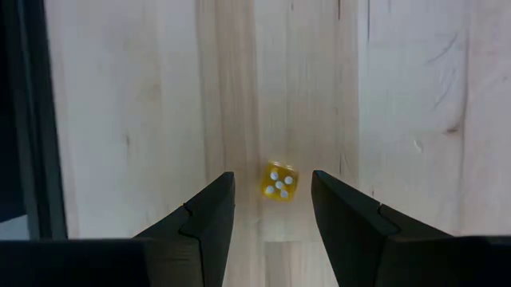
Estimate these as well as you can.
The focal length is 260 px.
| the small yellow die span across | 1.5 cm. |
